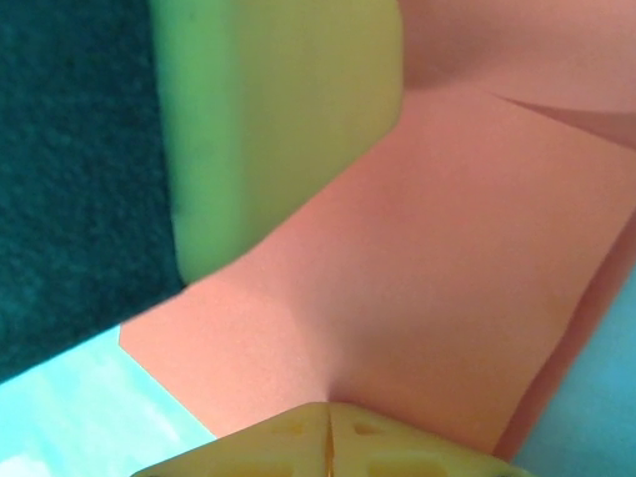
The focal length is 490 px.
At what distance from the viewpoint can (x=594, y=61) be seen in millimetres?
59

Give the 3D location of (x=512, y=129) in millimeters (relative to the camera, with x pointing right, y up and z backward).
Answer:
(27, 15, -66)

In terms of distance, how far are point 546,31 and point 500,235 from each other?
27 millimetres

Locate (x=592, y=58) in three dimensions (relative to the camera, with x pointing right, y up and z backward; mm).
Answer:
(34, 22, -59)

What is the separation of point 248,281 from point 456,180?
0.160 feet

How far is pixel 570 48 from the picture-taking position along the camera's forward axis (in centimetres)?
6.0

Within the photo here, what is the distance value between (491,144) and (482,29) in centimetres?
1.6

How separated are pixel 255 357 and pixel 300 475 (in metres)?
0.041

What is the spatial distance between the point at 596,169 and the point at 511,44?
0.020 meters

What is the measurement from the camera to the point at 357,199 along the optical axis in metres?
0.082

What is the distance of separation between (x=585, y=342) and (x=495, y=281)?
0.047 ft

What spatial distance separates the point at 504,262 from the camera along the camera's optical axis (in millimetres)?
70

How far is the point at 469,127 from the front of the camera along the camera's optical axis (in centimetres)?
7.0

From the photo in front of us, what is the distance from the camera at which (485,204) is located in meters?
0.070

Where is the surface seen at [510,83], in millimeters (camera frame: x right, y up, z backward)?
(26, 21, -65)

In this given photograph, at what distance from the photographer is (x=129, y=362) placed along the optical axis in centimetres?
13.4

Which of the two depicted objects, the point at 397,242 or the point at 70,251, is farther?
the point at 397,242

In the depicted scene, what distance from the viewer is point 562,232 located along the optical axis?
65 millimetres

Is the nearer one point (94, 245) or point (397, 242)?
point (94, 245)

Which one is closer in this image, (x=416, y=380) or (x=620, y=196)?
(x=620, y=196)

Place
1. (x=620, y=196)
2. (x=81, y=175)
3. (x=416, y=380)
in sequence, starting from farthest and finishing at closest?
(x=416, y=380) > (x=620, y=196) > (x=81, y=175)

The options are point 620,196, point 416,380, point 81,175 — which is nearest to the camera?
point 81,175

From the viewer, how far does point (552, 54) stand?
6.2 cm
